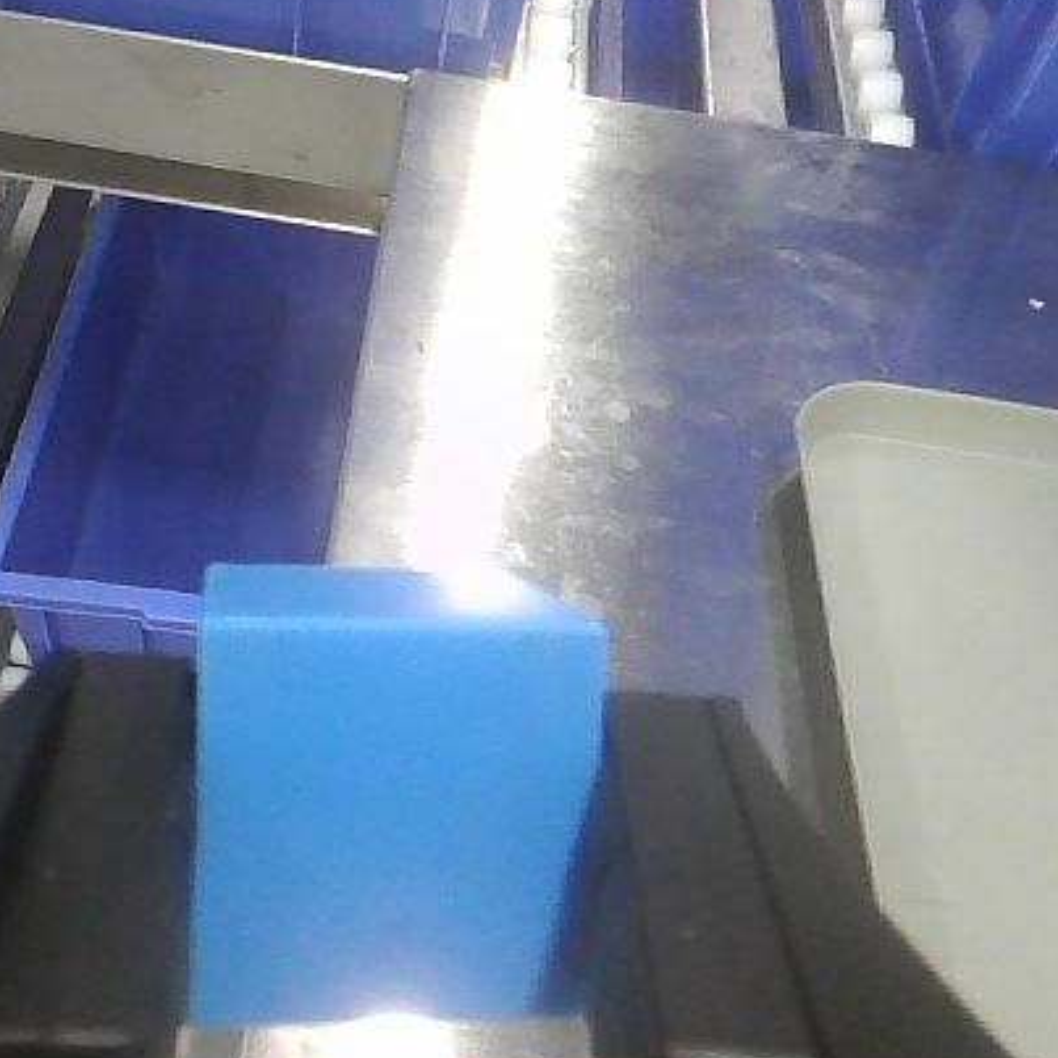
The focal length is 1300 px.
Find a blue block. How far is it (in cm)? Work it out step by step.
Pixel: (400, 720)
Edges: (394, 1009), (406, 573)
Size in the image = √((406 - 394)² + (1009 - 573)²) = 436 px
Actual size ≈ 3.7 cm
Distance from the camera = focal length × actual size / size in the image = 1300 × 3.7 / 436 = 11.0 cm
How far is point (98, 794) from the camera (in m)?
0.096
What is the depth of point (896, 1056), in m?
0.072
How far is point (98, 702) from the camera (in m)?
0.110
